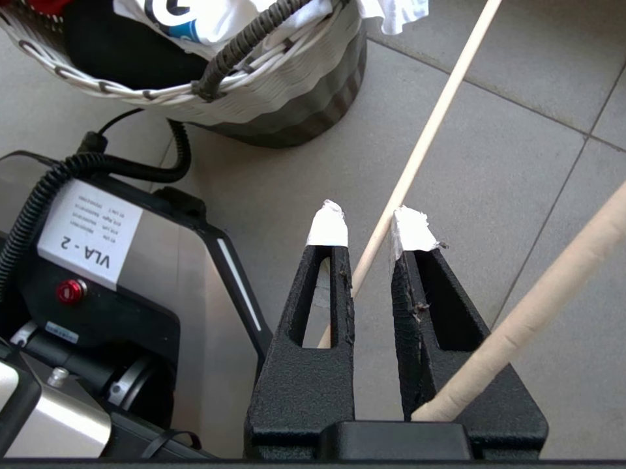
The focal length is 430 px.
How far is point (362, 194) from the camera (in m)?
0.68
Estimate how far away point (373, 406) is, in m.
0.69
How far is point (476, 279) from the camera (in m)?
0.67
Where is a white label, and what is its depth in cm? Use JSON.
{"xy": [90, 234], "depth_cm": 46.0}
